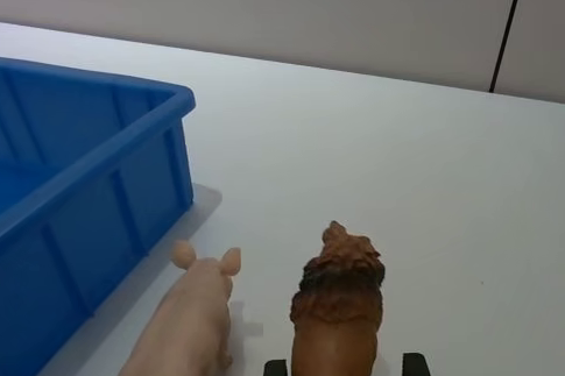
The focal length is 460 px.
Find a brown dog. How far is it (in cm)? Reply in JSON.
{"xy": [334, 314], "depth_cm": 15.8}
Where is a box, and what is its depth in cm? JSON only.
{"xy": [79, 226], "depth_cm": 20.6}
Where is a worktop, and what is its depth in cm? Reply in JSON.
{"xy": [556, 210], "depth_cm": 32.3}
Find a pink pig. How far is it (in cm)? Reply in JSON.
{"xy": [184, 339], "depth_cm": 17.2}
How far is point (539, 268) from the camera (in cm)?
27.6
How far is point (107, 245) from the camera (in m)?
0.230
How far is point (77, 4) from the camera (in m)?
0.530
